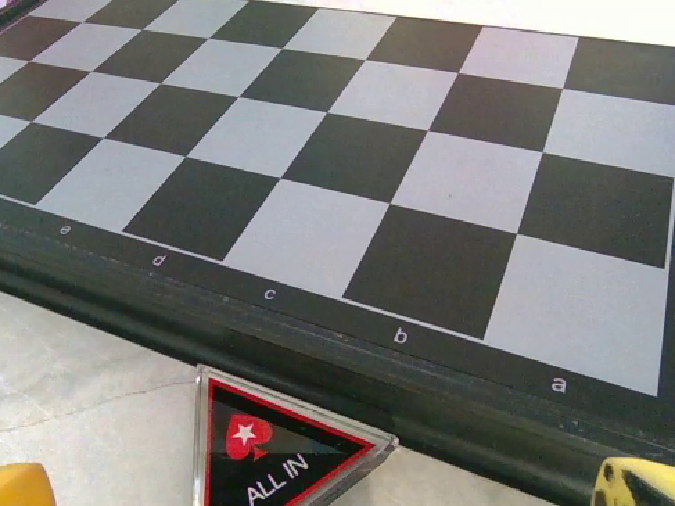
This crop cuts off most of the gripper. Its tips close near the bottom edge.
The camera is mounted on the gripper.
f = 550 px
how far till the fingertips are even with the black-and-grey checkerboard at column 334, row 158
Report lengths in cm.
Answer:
12.4 centimeters
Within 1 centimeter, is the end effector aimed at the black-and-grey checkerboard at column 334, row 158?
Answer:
no
